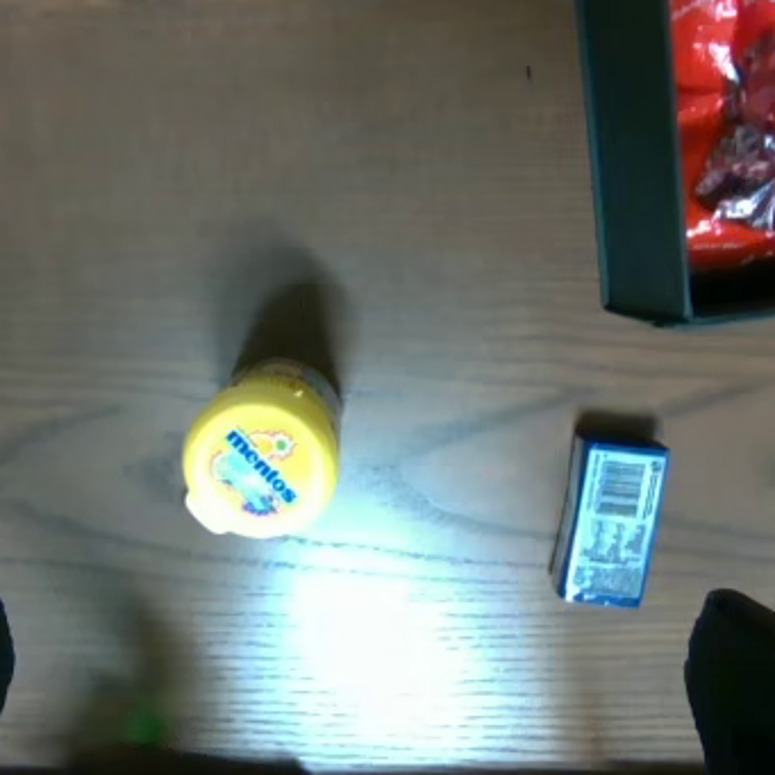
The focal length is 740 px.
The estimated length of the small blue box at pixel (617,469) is 7.6 centimetres.
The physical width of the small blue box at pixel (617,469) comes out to 4.1 centimetres.
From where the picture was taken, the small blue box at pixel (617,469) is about 33.0 centimetres away.
